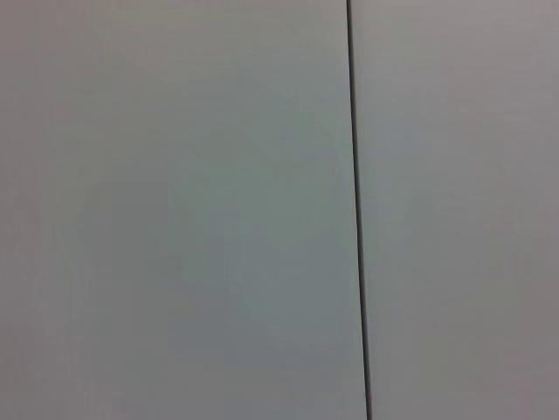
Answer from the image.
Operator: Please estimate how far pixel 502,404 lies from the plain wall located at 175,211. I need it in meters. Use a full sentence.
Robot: Measured point to point, pixel 502,404 and the plain wall located at 175,211 are 0.26 m apart.
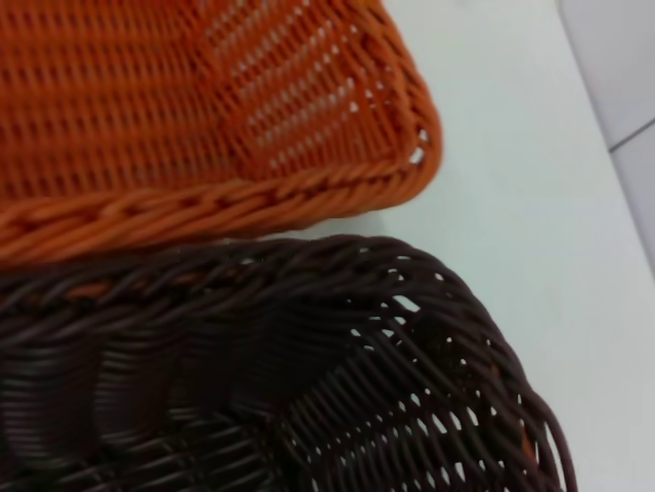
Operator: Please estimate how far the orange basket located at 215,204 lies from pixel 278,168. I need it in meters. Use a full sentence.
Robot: Measured point to point, the orange basket located at 215,204 and pixel 278,168 are 0.09 m apart.
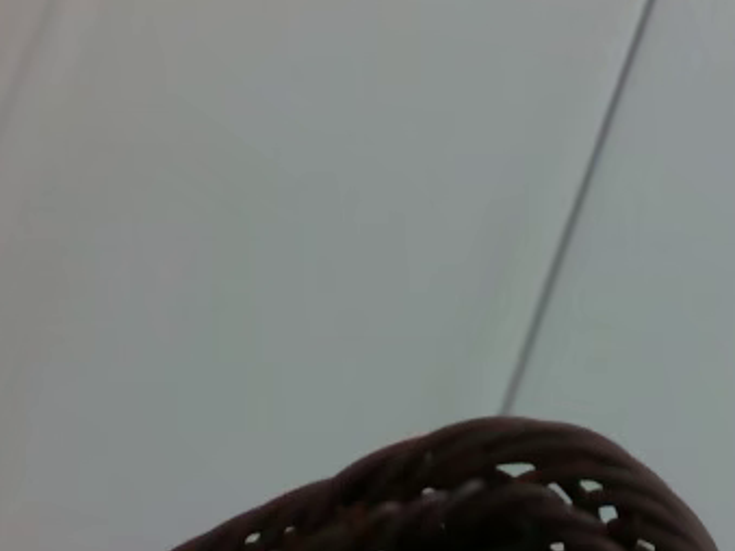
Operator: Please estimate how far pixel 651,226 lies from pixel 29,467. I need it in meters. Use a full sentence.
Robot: Measured point to point, pixel 651,226 and pixel 29,467 are 0.28 m apart.
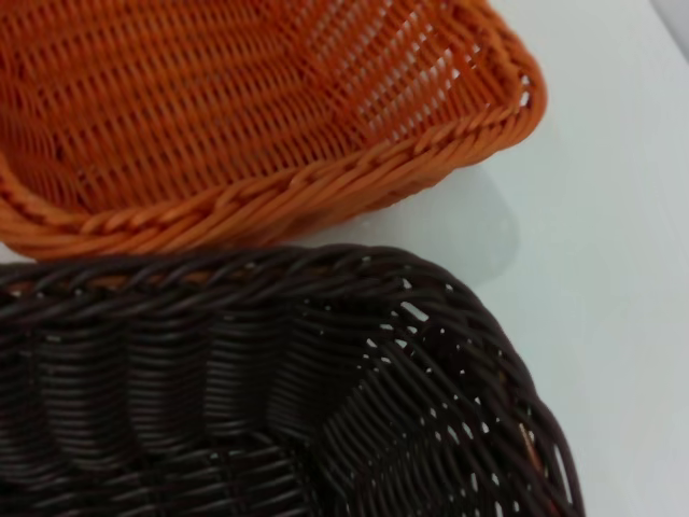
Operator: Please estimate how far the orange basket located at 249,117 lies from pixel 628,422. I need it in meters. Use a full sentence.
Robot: Measured point to point, the orange basket located at 249,117 and pixel 628,422 are 0.22 m apart.
